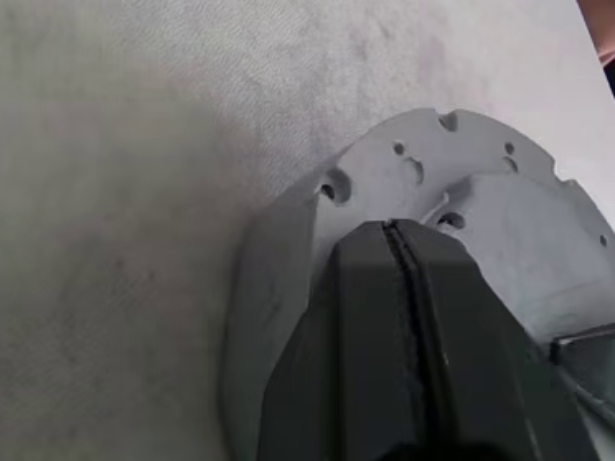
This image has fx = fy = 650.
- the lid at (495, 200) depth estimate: 0.129 meters
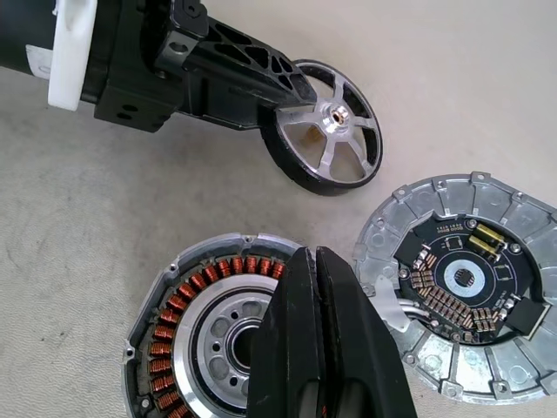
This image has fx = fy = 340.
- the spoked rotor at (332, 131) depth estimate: 0.199 meters
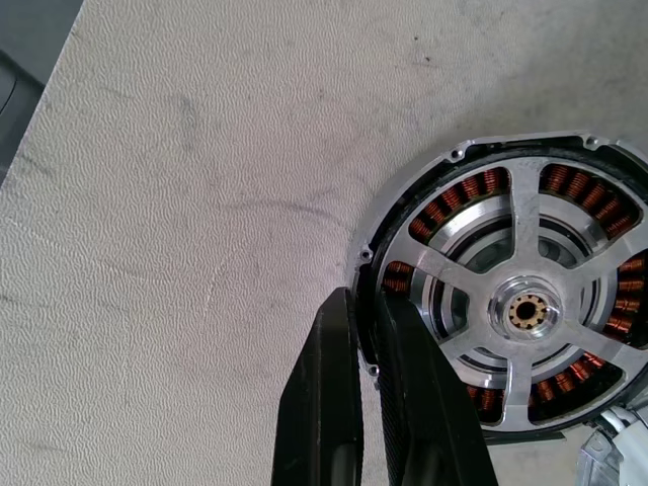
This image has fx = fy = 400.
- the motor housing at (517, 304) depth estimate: 0.090 meters
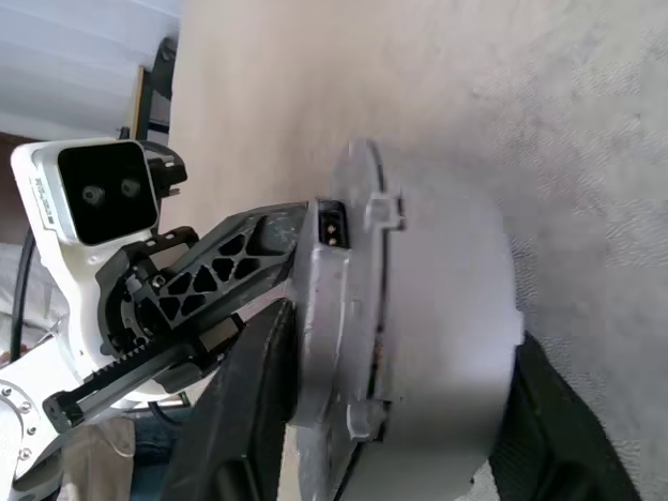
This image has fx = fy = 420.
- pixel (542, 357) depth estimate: 0.071 meters
